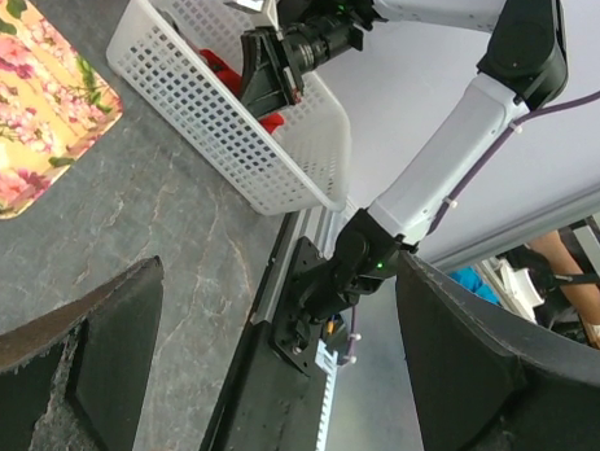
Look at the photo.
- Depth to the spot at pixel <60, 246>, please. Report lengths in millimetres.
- Relative to the camera, the spot at pixel <60, 246> sits at a depth of 398 mm.
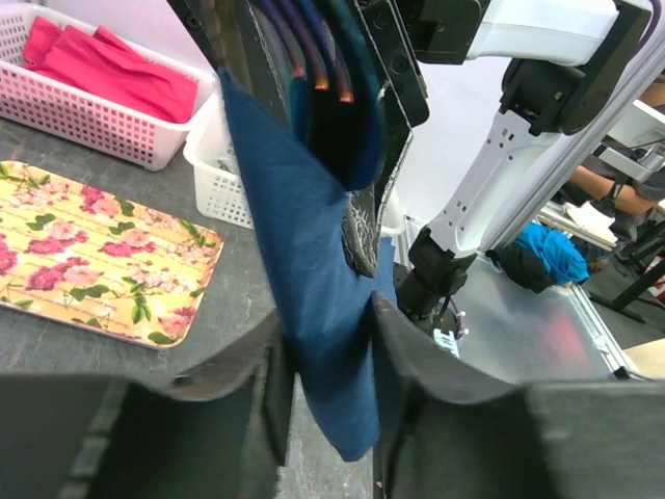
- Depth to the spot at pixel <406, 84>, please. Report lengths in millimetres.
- Relative to the camera, the spot at pixel <406, 84> sits at a depth of 160 mm.
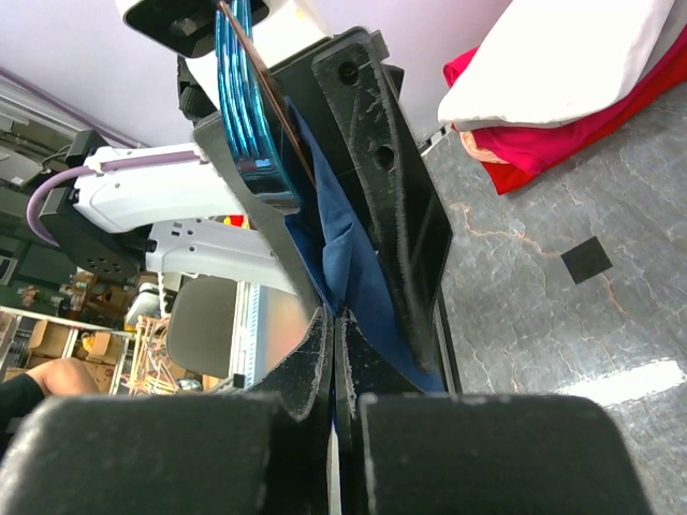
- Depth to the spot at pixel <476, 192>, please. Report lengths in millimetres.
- Relative to the camera, the spot at pixel <476, 192> sits at a depth of 551 mm.
